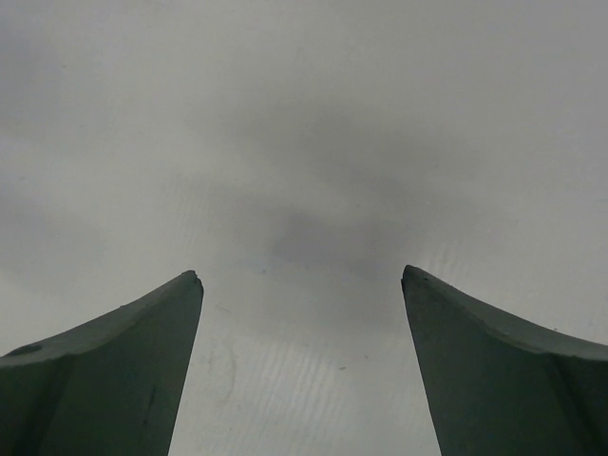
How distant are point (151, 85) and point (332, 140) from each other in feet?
0.41

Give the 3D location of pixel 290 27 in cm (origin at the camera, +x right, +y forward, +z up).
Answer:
(-0.9, 22.8, 12.7)

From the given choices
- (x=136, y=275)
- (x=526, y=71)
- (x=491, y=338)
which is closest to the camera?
(x=491, y=338)

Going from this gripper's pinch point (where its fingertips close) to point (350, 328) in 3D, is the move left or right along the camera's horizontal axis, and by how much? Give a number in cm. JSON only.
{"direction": "right", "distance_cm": 2.9}

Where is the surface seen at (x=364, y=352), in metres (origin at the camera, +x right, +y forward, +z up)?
(0.036, 0.225, -0.073)

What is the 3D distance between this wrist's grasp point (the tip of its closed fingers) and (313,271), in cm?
8.0

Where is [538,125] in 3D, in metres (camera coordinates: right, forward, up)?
(0.132, 0.209, 0.061)

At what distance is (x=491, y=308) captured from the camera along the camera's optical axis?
10.0cm

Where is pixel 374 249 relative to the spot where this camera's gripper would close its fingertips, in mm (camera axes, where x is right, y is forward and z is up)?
(43, 74, 8)

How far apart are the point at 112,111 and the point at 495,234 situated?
0.25 meters

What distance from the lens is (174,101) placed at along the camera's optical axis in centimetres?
23.9

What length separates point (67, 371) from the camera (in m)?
0.07

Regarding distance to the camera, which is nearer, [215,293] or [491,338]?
[491,338]

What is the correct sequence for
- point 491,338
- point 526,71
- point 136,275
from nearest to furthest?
point 491,338, point 526,71, point 136,275

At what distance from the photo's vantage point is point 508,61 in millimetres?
210

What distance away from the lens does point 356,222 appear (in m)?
0.22

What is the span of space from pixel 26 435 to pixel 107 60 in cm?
25.3

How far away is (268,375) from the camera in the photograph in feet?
0.77

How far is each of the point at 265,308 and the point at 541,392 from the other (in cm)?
18.4

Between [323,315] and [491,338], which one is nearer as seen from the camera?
[491,338]

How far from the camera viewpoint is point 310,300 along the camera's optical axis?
229mm

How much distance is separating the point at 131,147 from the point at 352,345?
0.19 metres

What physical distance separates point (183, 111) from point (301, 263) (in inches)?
4.88

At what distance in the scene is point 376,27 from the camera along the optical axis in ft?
0.72

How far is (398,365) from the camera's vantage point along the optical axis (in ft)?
0.73

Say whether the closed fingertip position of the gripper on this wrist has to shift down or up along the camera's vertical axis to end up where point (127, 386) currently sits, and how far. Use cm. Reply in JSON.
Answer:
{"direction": "down", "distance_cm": 1.9}

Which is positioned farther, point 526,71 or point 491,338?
point 526,71
